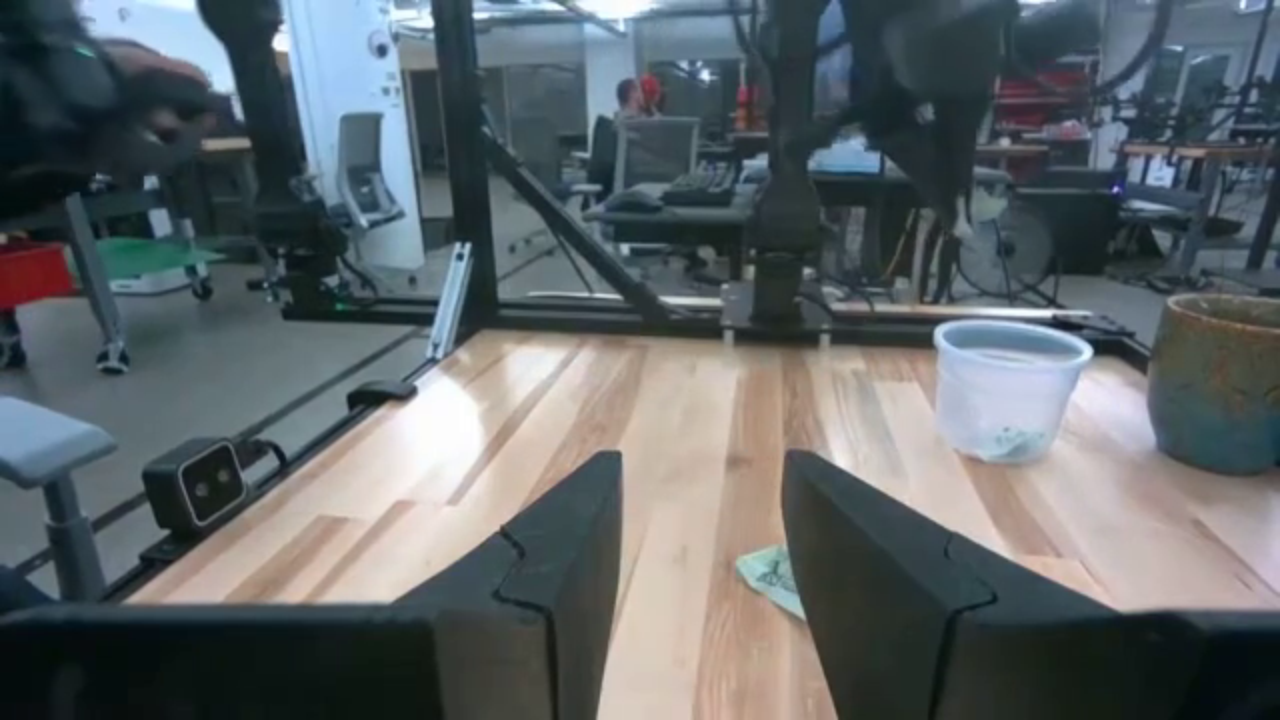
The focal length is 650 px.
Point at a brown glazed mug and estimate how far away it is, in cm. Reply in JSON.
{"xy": [1215, 353], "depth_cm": 44.1}
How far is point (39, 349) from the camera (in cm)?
330.9
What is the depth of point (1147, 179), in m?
3.55
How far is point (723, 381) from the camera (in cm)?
65.2
